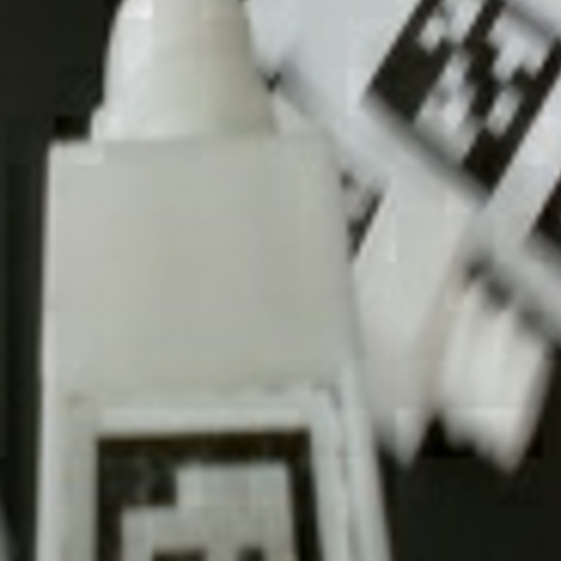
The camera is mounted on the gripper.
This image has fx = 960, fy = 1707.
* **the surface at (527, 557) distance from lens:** 259 mm.
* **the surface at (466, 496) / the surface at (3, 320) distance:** 150 mm.
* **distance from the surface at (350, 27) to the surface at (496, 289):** 78 mm.
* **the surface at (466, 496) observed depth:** 267 mm.
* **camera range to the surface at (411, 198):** 272 mm.
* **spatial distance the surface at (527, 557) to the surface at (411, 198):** 62 mm.
